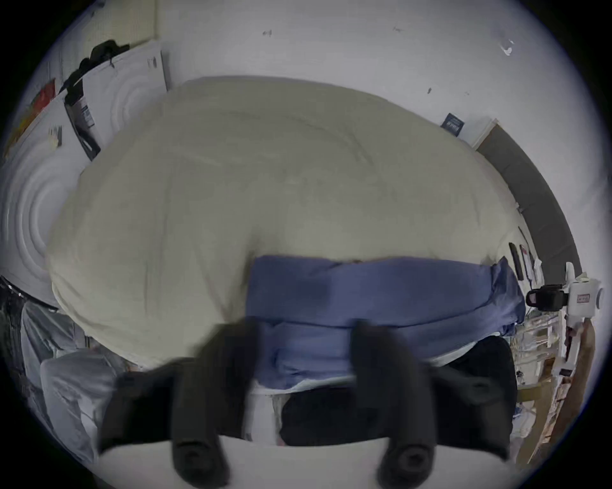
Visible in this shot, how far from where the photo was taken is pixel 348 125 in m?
0.424

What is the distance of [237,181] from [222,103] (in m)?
0.395

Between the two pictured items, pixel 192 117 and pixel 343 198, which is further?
pixel 192 117

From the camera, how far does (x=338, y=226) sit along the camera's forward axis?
0.869 ft

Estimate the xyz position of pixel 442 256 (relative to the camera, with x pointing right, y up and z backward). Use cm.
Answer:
(26.1, -2.2, -28.3)

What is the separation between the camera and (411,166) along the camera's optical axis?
39.3cm

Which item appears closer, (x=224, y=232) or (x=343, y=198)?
(x=224, y=232)

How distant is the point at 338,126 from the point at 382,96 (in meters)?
0.765

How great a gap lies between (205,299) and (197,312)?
0.020 m

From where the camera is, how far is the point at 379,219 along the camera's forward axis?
28.8cm

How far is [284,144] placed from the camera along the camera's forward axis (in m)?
0.331

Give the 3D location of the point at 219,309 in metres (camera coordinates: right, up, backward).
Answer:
(-0.102, -0.076, -0.188)

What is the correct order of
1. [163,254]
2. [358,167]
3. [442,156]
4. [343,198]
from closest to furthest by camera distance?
[163,254] → [343,198] → [358,167] → [442,156]

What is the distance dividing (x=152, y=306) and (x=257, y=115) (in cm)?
47.3

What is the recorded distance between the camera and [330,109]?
471mm

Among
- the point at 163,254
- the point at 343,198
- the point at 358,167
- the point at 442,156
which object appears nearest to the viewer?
the point at 163,254

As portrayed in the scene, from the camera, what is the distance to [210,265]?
208mm

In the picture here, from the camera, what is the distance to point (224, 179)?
0.270 m

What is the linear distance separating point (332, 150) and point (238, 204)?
0.231m

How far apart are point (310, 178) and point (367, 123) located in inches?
14.43

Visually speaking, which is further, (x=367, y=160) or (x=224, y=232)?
(x=367, y=160)

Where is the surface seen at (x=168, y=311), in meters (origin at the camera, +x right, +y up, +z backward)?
(-0.171, -0.082, -0.172)

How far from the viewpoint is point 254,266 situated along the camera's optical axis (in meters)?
0.207
